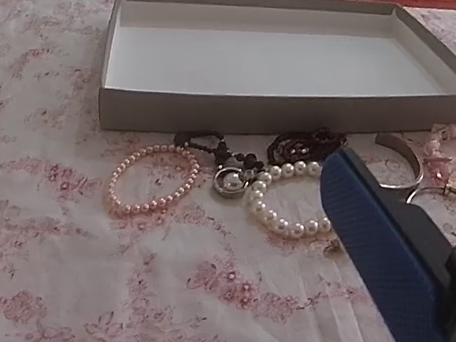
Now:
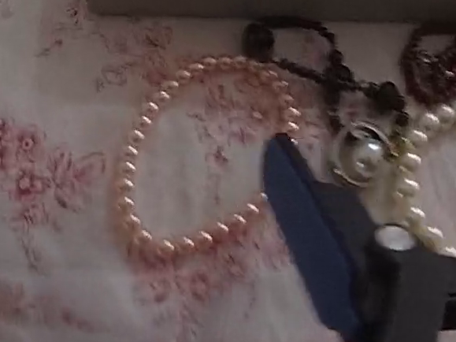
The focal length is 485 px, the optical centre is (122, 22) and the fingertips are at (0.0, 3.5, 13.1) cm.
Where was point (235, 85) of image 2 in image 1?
[169, 157]
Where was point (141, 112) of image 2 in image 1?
[121, 165]
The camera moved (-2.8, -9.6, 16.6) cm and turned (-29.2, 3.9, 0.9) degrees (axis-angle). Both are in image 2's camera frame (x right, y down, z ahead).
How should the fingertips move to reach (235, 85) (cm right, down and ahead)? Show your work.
In image 1: (169, 157)
Lens distortion: small
With the camera's turn undone = (169, 157) rotated by (29.2, -3.9, -0.9) degrees = (135, -96)
Shift in y = -96 − 85 = -181 px
Pixels from centre = -96 − 22 = -118 px
Depth = (focal length × move down − pixels from centre × move ahead) ÷ shift = (485 × (-9.6) − (-118) × 16.6) ÷ (-181) = (-4656 − (-1958.8)) ÷ (-181) = -2697.2 ÷ (-181) = 14.9 cm
Right of the camera = (x − centre x) × depth ÷ focal length = (235 − 122) × 14.9 ÷ 485 = 3.5 cm
Down from the camera = (y − centre y) × depth ÷ focal length = (85 − 22) × 14.9 ÷ 485 = 1.9 cm
From the fingertips = (right, down, depth) − fingertips = (3.5, 1.9, 14.9) − (0.0, 3.5, 13.1) = (3.5, -1.6, 1.8) cm
Between the fingers? no
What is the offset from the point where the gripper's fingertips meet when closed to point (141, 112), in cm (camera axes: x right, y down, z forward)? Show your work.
In image 1: (121, 165)
Lens distortion: small
With the camera's turn undone = (121, 165) rotated by (29.2, -3.9, -0.9) degrees = (88, -88)
Shift in y = -88 − 112 = -200 px
Pixels from centre = -88 − 22 = -110 px
Depth = (focal length × move down − pixels from centre × move ahead) ÷ shift = (485 × (-9.6) − (-110) × 16.6) ÷ (-200) = (-4656 − (-1826)) ÷ (-200) = -2830 ÷ (-200) = 14.2 cm
Right of the camera = (x − centre x) × depth ÷ focal length = (141 − 122) × 14.2 ÷ 485 = 0.6 cm
Down from the camera = (y − centre y) × depth ÷ focal length = (112 − 22) × 14.2 ÷ 485 = 2.6 cm
From the fingertips = (right, down, depth) − fingertips = (0.6, 2.6, 14.2) − (0.0, 3.5, 13.1) = (0.6, -0.9, 1.1) cm
Between the fingers? maybe
